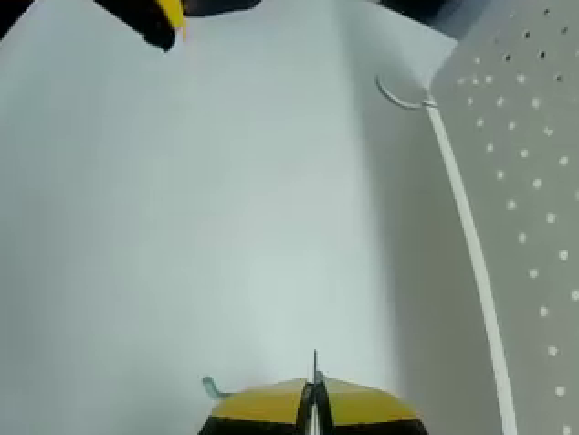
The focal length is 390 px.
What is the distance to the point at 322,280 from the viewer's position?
0.215 metres

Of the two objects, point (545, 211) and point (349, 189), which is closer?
point (545, 211)

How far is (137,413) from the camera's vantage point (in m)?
0.148

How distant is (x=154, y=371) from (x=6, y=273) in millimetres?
89

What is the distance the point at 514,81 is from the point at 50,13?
0.376 m

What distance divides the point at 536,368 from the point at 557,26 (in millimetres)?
227

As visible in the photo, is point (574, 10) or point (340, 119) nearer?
point (574, 10)

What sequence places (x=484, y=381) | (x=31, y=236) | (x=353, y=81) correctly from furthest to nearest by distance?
(x=353, y=81)
(x=484, y=381)
(x=31, y=236)

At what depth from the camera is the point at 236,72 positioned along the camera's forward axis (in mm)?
279

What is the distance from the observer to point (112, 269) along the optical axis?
177mm

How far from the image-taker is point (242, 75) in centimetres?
27.9

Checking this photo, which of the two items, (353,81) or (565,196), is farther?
(353,81)

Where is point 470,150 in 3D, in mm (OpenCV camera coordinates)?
(144, -52, 281)

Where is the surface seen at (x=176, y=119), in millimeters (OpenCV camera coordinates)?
(-73, -62, 237)

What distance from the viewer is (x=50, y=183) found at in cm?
18.5

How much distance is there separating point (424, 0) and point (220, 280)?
2.378m

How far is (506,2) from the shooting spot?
24.3 centimetres

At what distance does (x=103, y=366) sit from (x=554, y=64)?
315 mm

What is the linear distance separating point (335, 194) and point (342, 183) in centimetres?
1.2

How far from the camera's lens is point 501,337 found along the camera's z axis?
0.730ft

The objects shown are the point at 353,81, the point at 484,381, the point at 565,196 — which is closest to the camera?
the point at 565,196

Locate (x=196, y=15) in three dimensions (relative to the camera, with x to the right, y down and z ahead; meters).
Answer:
(-0.084, -0.175, 0.298)

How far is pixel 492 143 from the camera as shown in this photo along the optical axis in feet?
0.843
